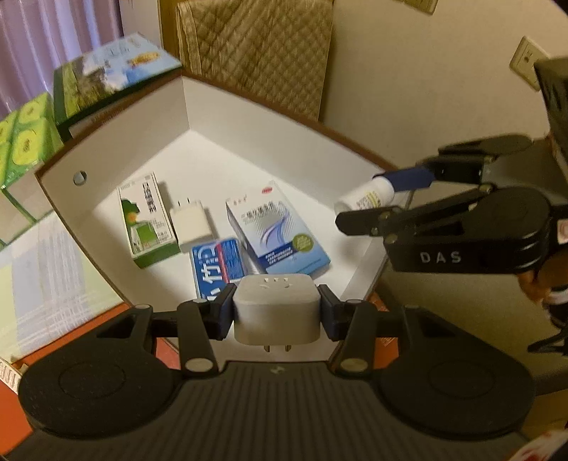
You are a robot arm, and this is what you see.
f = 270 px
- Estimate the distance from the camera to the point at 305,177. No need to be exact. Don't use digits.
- Three hundred thirty-four millimetres.
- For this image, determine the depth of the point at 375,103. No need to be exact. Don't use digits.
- Six hundred seventy-eight millimetres.
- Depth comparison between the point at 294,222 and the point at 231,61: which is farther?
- The point at 231,61.
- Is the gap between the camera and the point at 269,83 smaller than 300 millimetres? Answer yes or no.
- No.
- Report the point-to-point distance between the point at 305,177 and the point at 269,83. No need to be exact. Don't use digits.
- Four hundred thirteen millimetres.
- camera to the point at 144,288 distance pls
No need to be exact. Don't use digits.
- Two hundred sixty-five millimetres.
